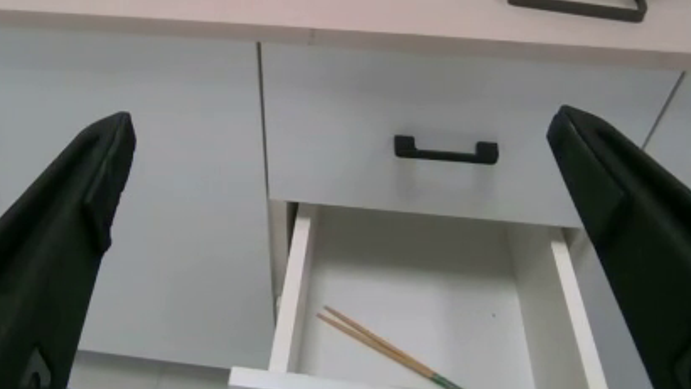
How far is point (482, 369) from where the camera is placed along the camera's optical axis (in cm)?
70.9

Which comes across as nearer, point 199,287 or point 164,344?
point 199,287

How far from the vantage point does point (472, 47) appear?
0.468 m

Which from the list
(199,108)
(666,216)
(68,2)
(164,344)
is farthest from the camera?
(164,344)

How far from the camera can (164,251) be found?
72.4 centimetres

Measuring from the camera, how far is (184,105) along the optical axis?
1.800 feet

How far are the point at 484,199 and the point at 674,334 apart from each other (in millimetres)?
535

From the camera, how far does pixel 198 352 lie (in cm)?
90.2

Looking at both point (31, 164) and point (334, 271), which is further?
point (334, 271)

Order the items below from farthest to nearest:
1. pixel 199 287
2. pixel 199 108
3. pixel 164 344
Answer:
pixel 164 344 > pixel 199 287 > pixel 199 108

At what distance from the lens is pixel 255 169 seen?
605 millimetres

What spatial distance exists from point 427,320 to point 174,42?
1.563 ft

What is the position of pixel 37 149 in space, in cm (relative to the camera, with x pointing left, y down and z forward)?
(35.4, -5.2, 60.7)

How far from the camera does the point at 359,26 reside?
0.469m

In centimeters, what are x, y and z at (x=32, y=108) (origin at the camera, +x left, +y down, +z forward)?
(33.6, -9.2, 56.5)

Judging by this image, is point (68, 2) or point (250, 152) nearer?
point (68, 2)

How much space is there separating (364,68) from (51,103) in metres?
0.333

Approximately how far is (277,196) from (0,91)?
1.037 ft

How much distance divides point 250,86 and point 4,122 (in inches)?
11.50

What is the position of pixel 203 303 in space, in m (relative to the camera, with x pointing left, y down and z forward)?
(0.209, 0.159, 0.801)

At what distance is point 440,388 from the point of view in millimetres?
685

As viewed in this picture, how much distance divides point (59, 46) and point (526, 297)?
0.628 meters

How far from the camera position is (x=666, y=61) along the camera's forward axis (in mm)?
472
